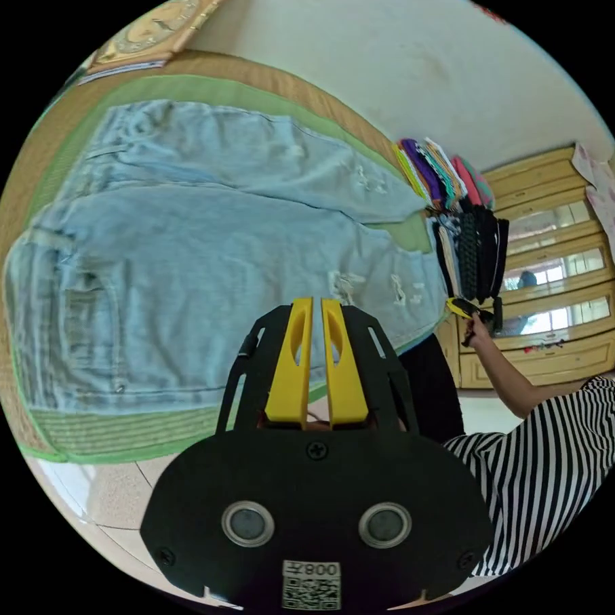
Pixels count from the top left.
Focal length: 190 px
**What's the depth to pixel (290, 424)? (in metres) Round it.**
Approximately 0.06 metres

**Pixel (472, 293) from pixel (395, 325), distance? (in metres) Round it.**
Approximately 0.66 metres

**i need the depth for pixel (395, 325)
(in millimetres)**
Approximately 454 millimetres

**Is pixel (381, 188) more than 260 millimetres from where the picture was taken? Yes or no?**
Yes

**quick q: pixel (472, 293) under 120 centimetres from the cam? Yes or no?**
Yes

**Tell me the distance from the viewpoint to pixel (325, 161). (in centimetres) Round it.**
Approximately 42 centimetres

